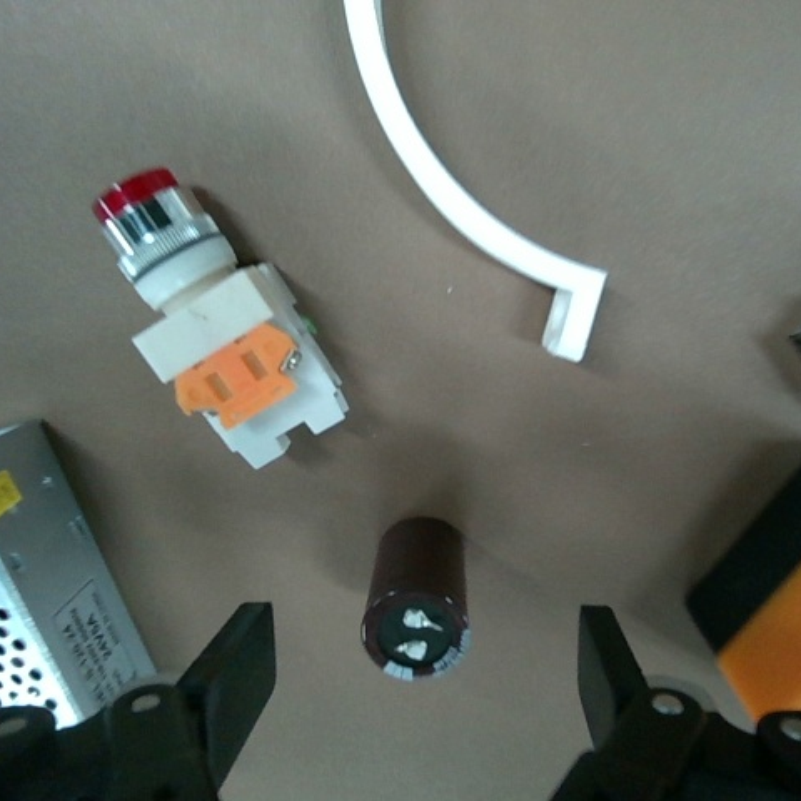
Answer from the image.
**Say someone nudges the perforated metal box at pixel [19, 569] straight toward the middle of the picture. Would it slide left or right?**
right

**If the camera swivels sideways, in which direction, left or right, is the perforated metal box at pixel [19, 569] lost before it is ever centred?**
right

